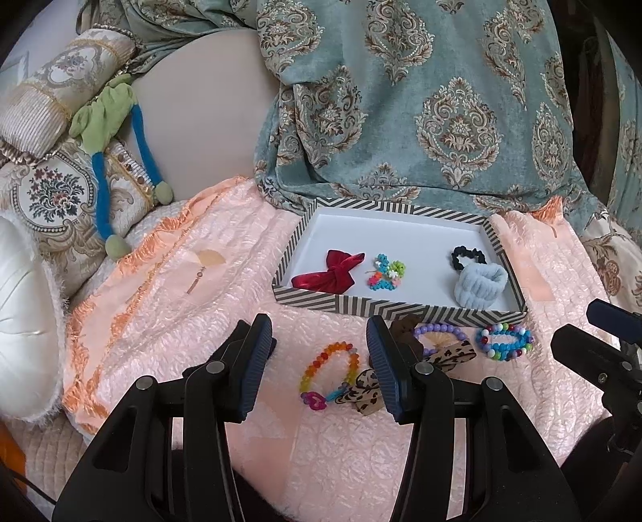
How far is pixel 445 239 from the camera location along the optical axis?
0.386 m

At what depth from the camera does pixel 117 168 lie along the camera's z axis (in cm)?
51.1

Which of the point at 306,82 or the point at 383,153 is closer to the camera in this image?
the point at 306,82

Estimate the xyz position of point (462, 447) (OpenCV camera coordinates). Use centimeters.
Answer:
(13.6, 17.2, 15.3)

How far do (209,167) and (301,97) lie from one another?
0.354 m

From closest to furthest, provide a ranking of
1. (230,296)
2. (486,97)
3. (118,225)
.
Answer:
1. (230,296)
2. (486,97)
3. (118,225)

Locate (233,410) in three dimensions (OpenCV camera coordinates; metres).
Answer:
(-0.025, 0.043, 0.061)

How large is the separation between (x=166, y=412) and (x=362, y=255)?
303 mm

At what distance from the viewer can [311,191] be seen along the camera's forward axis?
51.2 centimetres

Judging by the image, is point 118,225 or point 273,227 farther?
point 118,225

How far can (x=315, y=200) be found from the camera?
0.443 metres

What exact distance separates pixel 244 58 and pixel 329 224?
19.27 inches

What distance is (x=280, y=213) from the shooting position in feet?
1.605

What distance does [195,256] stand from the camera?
16.04 inches

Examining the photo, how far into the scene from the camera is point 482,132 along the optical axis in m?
0.407

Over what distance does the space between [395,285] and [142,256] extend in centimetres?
46.7

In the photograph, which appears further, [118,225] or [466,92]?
[118,225]

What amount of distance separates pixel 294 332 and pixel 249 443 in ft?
0.452

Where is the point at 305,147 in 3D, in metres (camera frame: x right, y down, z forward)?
(-0.025, -0.244, 0.485)

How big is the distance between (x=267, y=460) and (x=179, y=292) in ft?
0.908

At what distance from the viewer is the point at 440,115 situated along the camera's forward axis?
1.385 ft

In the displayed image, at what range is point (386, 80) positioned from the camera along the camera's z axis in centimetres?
39.6

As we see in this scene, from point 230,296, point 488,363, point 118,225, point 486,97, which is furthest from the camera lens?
point 118,225
